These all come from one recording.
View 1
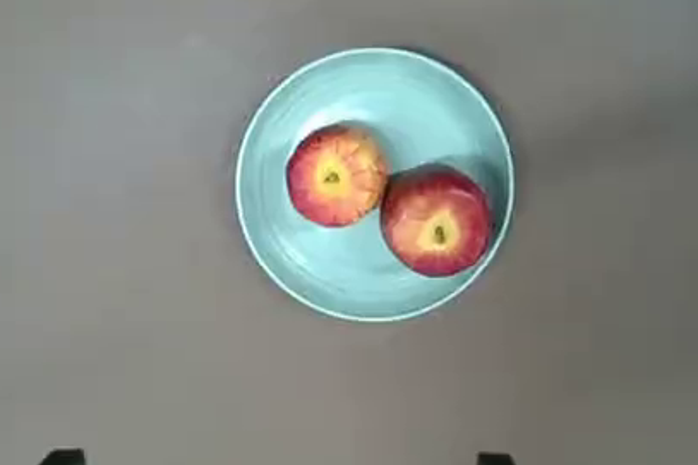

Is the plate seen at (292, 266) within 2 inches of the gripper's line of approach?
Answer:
Yep.
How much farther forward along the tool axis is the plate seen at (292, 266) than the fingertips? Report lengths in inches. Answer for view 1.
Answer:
14.0
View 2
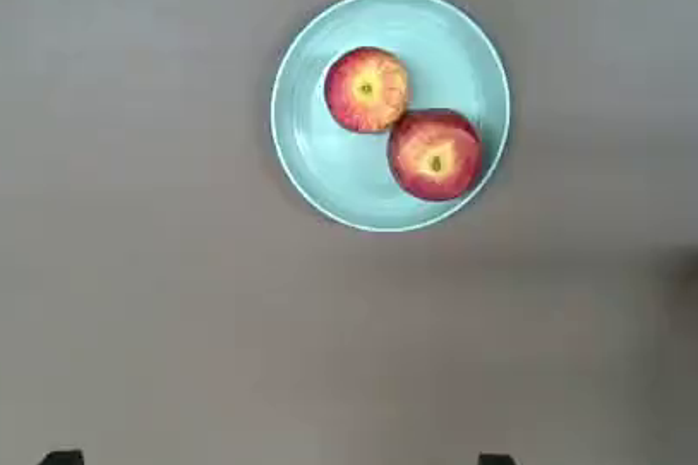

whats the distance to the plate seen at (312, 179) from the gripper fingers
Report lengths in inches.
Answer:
17.3
